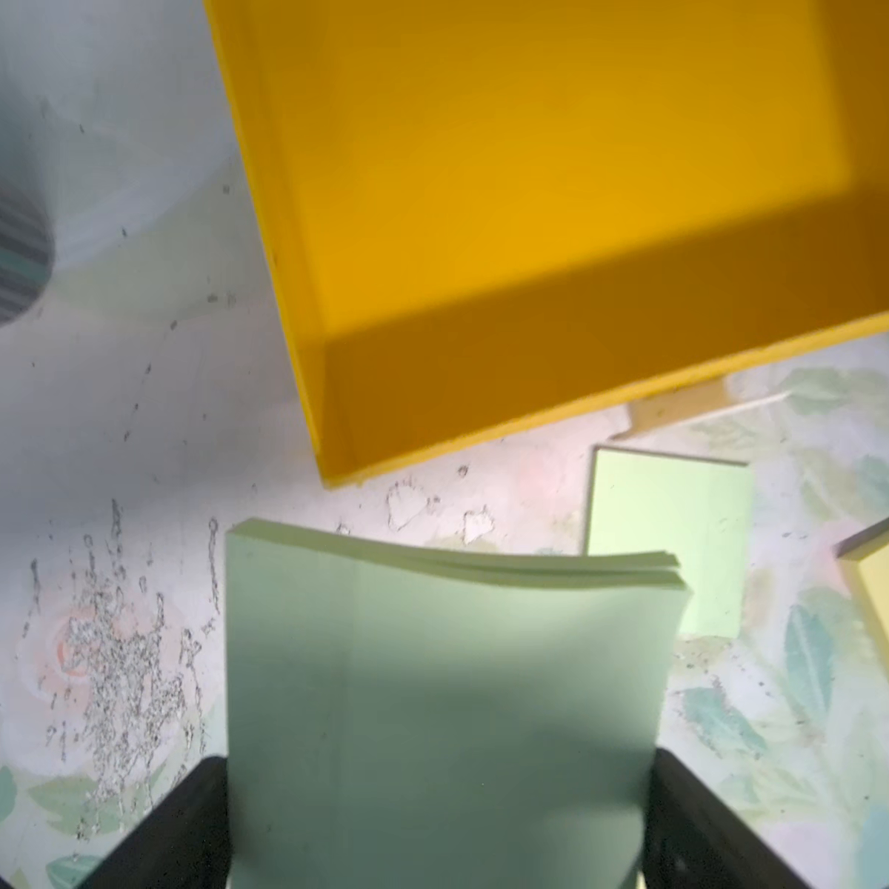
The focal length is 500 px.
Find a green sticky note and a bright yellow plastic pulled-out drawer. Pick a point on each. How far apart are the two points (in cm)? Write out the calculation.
Green sticky note: at (673, 504), depth ≈ 23.9 cm
Bright yellow plastic pulled-out drawer: at (584, 205), depth ≈ 22.9 cm
Difference in the image plane ≈ 13.7 cm
Depth difference = 23.9 - 22.9 = 1.0 cm
Straight-line distance = √(difference in the image plane² + depth difference²) = √(13.7² + 1.0²) = 13.7 cm
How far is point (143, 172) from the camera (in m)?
0.232
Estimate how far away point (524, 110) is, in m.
0.226
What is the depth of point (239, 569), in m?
0.072
